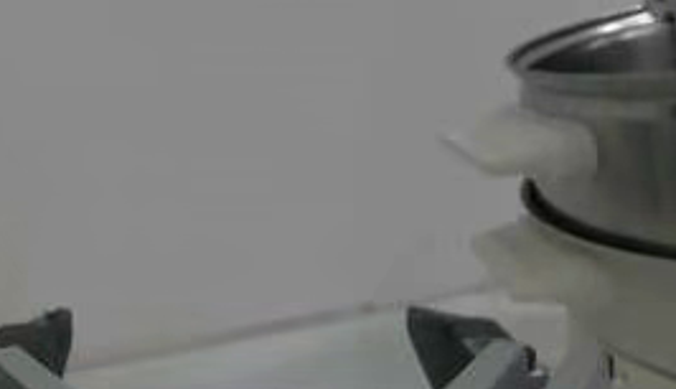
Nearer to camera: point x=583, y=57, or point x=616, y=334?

point x=616, y=334

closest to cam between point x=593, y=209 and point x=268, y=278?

point x=593, y=209

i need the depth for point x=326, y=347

69.2 cm

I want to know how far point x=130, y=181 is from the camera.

69.7 cm

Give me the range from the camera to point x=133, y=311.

72.7 cm

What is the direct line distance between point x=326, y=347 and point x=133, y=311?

17.3 cm

